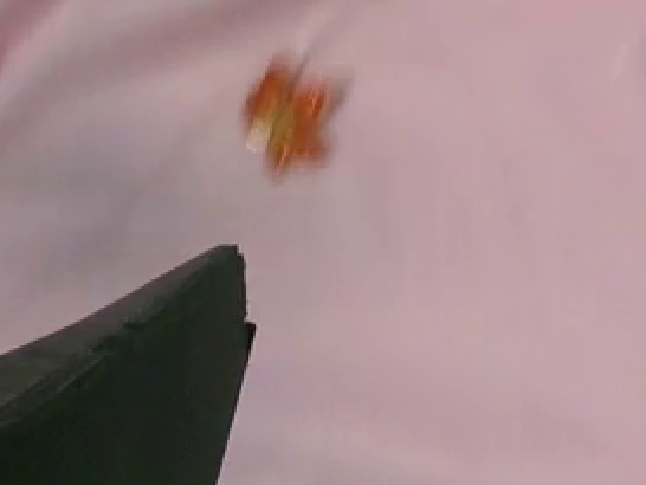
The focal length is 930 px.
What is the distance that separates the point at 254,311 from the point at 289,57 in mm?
108

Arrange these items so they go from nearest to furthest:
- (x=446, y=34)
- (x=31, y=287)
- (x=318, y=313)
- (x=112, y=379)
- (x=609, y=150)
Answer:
(x=112, y=379)
(x=609, y=150)
(x=446, y=34)
(x=318, y=313)
(x=31, y=287)

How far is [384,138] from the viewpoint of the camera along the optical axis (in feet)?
1.242

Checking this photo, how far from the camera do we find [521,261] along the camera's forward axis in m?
0.355

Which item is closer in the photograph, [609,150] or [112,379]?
[112,379]

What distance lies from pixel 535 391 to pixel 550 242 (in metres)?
0.057

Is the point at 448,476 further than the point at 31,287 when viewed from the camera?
No

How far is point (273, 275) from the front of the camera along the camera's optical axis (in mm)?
404

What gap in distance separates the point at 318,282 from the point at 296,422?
0.059m

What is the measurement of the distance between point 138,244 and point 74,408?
34.0 centimetres

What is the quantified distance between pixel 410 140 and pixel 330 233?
52 mm

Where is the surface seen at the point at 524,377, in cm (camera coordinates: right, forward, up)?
(7.7, 35.7, -5.2)

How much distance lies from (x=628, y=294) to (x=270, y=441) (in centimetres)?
16.3

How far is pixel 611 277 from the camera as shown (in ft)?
1.114

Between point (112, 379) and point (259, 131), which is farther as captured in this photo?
point (259, 131)

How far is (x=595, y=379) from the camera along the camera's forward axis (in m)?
0.344

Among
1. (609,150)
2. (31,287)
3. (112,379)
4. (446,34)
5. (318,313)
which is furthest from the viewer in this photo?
(31,287)

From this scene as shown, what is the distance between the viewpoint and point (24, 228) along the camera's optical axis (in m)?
0.463

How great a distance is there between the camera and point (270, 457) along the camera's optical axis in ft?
1.340

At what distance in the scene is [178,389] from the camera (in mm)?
127

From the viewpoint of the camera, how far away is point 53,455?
3.76 inches

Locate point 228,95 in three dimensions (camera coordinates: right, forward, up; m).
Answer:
(-0.040, 0.410, 0.063)

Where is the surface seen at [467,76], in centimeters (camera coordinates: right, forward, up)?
(5.6, 36.1, 6.5)
